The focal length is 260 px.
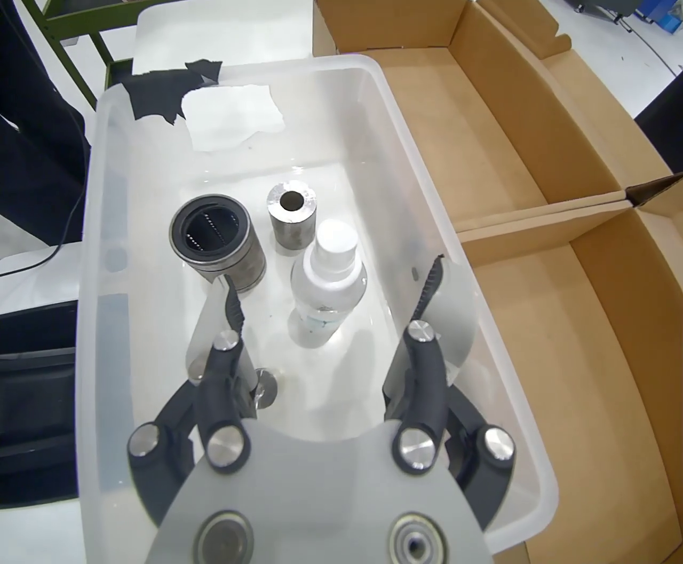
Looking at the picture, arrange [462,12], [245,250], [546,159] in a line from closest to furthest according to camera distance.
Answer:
[245,250] < [546,159] < [462,12]

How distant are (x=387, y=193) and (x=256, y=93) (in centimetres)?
12.2

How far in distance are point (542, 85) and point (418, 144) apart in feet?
0.47

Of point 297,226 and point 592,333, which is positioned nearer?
point 297,226

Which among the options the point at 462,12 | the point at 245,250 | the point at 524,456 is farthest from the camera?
the point at 462,12

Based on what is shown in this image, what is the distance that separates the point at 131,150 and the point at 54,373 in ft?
1.76

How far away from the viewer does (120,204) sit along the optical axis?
6.30 inches

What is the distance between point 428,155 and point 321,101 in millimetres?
141

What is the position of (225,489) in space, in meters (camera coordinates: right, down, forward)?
(-0.021, 0.045, 0.051)

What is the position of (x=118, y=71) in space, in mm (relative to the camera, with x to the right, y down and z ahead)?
(-820, -793, 912)

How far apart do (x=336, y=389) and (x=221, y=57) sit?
0.42 meters

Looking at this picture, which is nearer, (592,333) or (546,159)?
(592,333)

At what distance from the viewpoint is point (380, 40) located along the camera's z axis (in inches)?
12.67

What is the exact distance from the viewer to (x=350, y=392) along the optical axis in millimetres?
203

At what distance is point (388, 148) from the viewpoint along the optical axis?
6.97 inches

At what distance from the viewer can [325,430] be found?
19.3 centimetres

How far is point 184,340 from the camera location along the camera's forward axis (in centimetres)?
20.4

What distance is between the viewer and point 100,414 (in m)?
0.11

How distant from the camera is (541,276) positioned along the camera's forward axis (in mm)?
237

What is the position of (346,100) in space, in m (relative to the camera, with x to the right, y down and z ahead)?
(0.013, -0.141, 0.201)

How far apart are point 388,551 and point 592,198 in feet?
0.92

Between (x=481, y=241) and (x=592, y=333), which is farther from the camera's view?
(x=592, y=333)

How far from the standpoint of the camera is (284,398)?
0.649 feet
